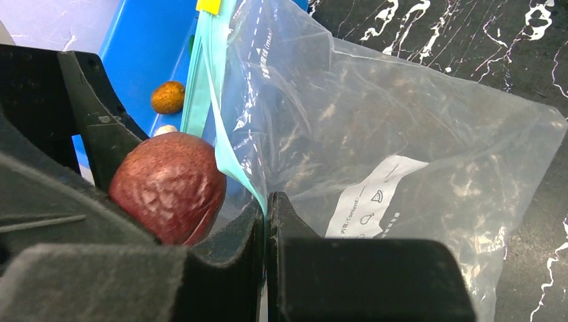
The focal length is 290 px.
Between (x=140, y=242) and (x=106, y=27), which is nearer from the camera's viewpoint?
(x=140, y=242)

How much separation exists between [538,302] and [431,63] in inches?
10.81

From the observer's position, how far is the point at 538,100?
0.30 metres

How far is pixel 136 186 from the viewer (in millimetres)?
135

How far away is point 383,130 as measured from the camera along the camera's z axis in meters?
0.37

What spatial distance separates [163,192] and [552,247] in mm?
347

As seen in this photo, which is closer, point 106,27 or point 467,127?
point 467,127

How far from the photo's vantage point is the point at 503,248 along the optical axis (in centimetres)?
28.9

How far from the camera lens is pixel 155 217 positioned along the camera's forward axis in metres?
0.13

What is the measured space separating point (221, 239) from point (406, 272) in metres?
0.07

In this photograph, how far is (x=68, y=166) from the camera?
0.18m

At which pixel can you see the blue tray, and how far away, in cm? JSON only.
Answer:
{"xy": [144, 54], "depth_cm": 50.8}

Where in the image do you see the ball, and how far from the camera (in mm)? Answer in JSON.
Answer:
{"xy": [169, 186], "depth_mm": 137}

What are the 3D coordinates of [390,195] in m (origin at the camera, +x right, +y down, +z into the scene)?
(0.128, 0.038, 0.352)

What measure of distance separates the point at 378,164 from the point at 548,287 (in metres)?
0.20

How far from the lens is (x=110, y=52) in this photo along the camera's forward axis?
468 millimetres

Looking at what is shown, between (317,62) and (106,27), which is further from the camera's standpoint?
(106,27)

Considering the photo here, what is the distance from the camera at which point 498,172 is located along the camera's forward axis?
30.4 centimetres

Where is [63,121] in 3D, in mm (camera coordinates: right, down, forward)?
(-129, -25, 167)
